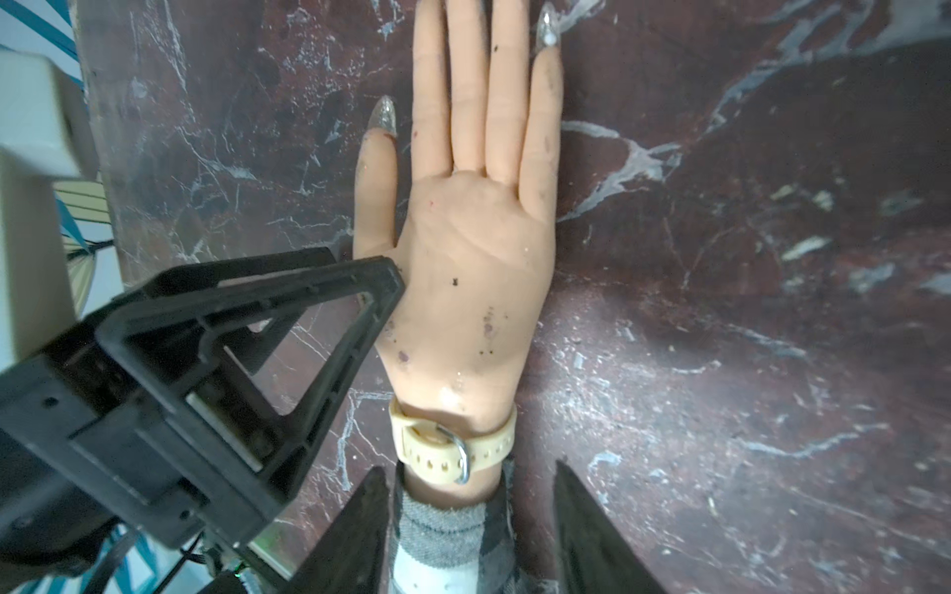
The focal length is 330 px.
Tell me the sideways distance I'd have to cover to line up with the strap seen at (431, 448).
0.015 m left.
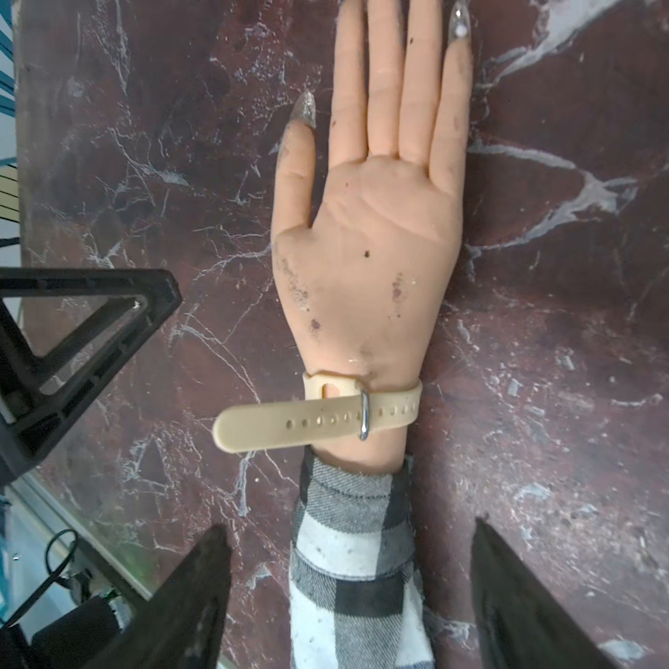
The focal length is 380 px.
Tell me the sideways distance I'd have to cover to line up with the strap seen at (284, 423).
0.022 m left.
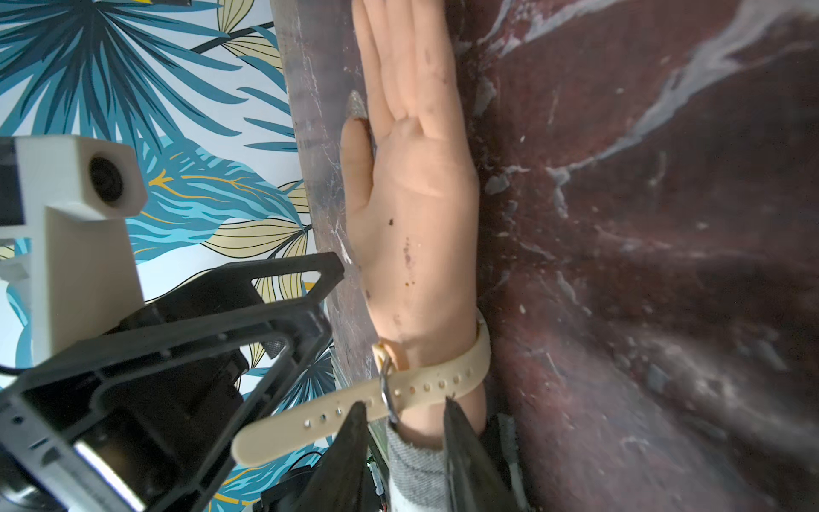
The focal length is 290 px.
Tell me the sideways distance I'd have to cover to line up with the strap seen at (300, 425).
0.036 m left.
